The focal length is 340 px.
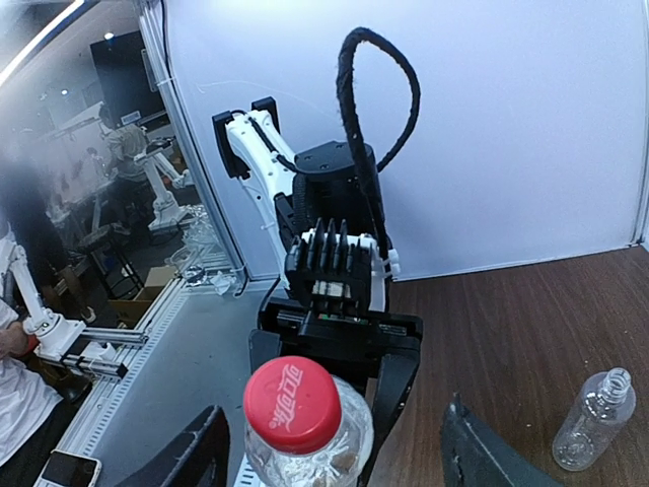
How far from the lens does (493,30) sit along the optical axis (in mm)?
482

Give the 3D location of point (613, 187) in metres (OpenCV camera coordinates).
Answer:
(0.634, -0.122, 0.582)

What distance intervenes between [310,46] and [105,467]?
2.806ft

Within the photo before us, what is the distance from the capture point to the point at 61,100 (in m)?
2.77

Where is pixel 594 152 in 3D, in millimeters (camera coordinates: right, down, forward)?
(556, -186, 556)

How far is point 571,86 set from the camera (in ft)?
1.65

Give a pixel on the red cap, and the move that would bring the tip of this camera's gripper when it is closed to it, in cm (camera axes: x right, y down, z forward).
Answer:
[292, 404], offset (-1.2, -0.7, 0.0)

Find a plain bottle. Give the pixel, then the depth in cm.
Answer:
(595, 418), 24.3 cm

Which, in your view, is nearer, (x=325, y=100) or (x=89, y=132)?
(x=325, y=100)

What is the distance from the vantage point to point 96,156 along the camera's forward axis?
305.2 centimetres

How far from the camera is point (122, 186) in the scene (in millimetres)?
3224

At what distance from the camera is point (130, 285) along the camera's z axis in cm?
245.5

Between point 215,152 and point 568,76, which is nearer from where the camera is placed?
point 568,76

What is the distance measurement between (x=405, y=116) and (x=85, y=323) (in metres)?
2.80

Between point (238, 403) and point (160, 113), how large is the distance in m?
0.69

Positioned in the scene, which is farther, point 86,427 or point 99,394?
point 99,394

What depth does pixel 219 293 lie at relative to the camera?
0.84 meters

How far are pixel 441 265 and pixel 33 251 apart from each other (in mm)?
2966

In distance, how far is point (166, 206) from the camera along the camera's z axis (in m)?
1.29
